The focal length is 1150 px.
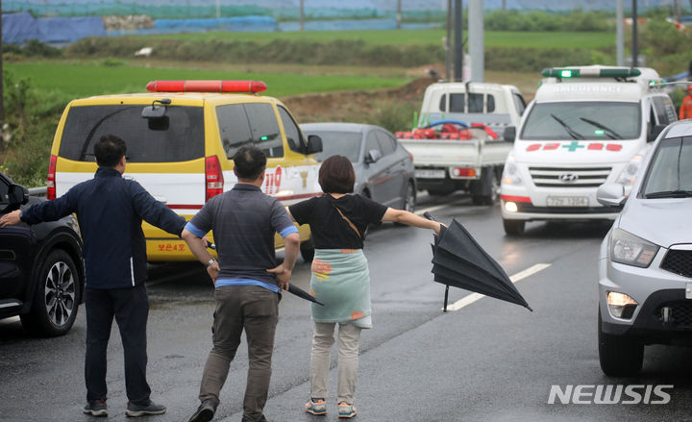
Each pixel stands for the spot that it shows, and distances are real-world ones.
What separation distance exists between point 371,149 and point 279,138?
430 centimetres

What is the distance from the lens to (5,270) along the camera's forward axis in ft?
29.2

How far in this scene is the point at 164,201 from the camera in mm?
11469

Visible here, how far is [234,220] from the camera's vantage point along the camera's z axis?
21.4 ft

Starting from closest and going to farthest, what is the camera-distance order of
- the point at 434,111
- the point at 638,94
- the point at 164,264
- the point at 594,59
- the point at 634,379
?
the point at 634,379 → the point at 164,264 → the point at 638,94 → the point at 434,111 → the point at 594,59

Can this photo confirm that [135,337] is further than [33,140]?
No

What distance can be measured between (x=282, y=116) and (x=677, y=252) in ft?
22.5

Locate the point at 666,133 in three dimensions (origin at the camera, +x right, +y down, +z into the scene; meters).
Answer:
(2.57, -0.62, 9.21)

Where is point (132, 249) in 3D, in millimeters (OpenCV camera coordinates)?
(-1300, 234, 6977)

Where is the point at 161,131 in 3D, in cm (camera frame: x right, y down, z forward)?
(-185, -80, 1153)

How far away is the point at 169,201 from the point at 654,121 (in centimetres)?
851

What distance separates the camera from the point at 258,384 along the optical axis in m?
6.54

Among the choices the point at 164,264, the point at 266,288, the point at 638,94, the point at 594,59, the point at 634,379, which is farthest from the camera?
the point at 594,59

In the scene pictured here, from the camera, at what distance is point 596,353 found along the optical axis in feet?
28.7

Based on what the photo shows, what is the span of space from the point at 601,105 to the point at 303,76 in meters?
49.3

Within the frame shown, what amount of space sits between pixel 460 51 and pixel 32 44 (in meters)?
40.7

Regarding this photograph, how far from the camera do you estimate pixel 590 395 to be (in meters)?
7.48

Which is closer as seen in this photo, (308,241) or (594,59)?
(308,241)

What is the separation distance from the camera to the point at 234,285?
652cm

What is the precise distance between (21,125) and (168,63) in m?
53.6

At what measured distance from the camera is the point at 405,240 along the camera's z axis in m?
16.1

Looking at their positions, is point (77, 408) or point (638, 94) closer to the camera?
point (77, 408)

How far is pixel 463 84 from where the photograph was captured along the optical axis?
24.8m
